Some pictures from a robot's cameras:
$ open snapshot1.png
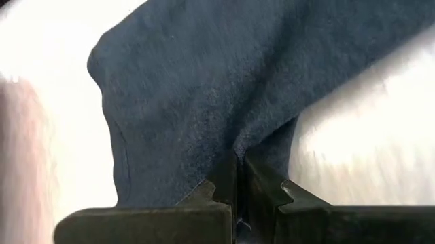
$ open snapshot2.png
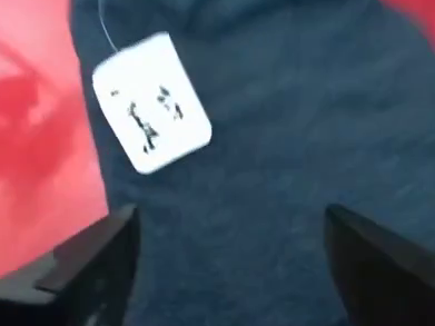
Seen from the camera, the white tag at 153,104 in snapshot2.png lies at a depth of 15 centimetres.
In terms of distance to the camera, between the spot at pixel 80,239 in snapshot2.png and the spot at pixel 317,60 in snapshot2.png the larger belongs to the spot at pixel 317,60 in snapshot2.png.
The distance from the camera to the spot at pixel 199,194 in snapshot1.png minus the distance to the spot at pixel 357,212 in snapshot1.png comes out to 3 centimetres.
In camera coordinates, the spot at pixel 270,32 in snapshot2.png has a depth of 16 centimetres.
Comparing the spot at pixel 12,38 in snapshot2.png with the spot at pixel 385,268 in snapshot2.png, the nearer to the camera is the spot at pixel 385,268 in snapshot2.png.
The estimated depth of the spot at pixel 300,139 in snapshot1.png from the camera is 13 centimetres.
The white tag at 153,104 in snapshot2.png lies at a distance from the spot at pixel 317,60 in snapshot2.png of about 8 centimetres.
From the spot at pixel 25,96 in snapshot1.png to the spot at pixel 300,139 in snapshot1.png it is 33 centimetres.
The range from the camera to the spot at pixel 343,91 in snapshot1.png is 13 centimetres.
